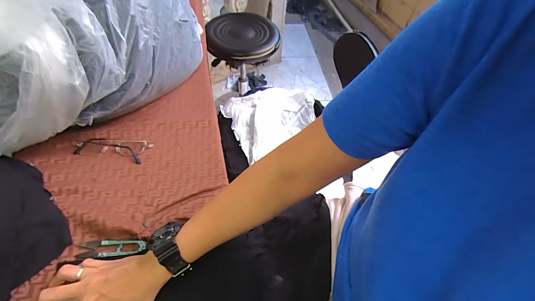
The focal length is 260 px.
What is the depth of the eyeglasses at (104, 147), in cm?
50.2
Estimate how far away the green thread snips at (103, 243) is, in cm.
39.8
